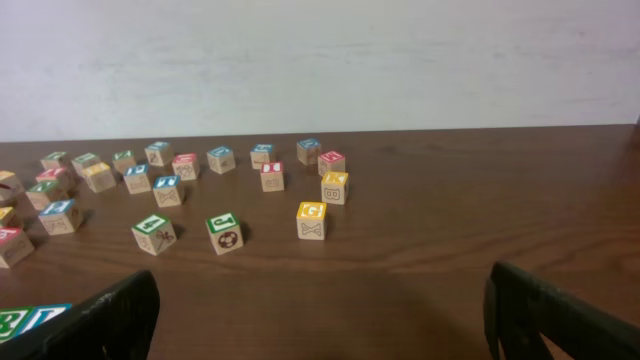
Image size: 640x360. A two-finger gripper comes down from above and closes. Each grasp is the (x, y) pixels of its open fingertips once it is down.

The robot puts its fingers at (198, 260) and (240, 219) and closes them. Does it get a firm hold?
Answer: Yes

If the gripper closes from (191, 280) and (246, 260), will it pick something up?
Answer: No

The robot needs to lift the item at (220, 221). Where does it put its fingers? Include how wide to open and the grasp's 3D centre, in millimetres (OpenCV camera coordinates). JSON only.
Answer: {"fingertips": [[202, 248], [249, 231]], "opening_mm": 53, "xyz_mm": [-100, 68, 359]}

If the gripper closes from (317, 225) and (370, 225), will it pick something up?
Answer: No

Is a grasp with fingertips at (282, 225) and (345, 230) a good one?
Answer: Yes

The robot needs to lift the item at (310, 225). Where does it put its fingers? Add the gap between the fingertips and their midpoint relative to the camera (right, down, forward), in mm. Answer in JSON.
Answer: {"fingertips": [[290, 226], [336, 229]], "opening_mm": 52, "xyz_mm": [-4, 56, 369]}

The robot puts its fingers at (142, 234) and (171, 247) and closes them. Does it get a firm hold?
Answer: Yes

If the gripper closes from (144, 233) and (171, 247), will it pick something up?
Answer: Yes

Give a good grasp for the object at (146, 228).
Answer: [[123, 241], [186, 242]]

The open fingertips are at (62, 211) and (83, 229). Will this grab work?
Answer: Yes

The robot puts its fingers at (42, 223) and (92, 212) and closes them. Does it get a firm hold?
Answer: Yes

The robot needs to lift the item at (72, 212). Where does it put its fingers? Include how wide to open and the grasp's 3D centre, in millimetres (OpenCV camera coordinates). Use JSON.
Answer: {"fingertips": [[38, 224], [93, 216]], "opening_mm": 63, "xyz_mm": [-313, 53, 402]}

